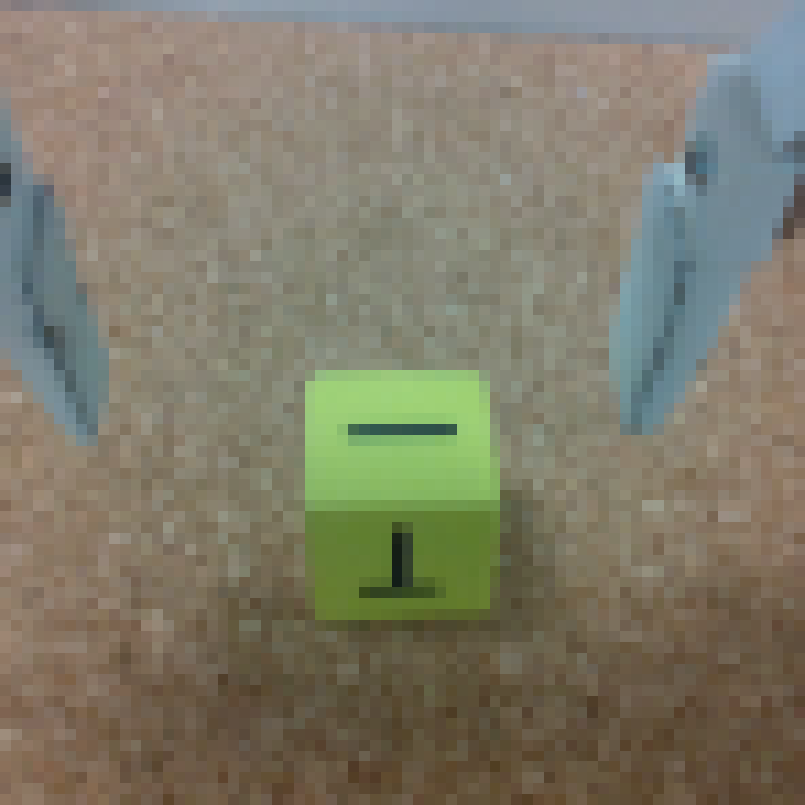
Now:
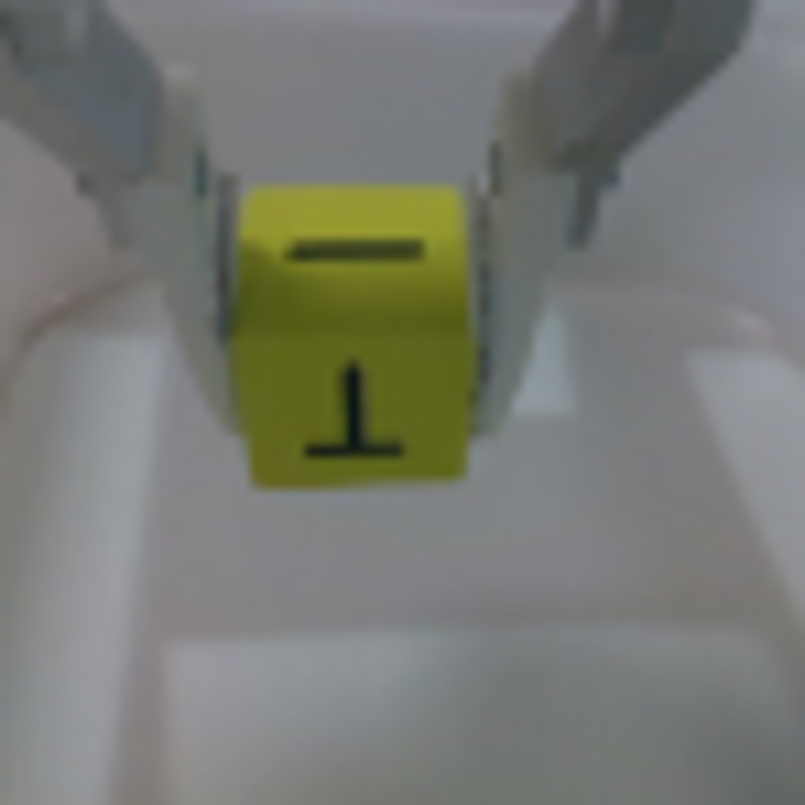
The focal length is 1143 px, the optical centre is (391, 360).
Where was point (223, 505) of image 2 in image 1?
out of view
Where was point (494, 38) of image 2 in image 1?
out of view
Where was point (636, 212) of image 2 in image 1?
out of view
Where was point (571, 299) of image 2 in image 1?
out of view
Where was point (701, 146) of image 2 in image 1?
out of view
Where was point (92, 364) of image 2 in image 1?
out of view
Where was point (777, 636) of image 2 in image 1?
out of view
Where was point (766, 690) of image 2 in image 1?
out of view
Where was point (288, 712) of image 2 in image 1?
out of view
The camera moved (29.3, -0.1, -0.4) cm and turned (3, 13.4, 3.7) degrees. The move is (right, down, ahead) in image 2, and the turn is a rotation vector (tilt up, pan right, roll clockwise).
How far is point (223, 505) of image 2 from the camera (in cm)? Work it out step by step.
Match in image 1: out of view, so can't triangulate
Depth by eye: about 30.4 cm
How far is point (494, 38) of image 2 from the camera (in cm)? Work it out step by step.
Match in image 1: out of view, so can't triangulate
Depth by eye: about 34.8 cm
